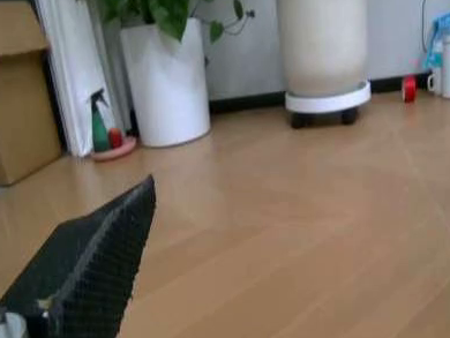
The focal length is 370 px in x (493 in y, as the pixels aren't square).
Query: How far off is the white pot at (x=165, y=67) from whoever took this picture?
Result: 167.6 centimetres
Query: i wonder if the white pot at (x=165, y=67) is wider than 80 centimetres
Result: Nope
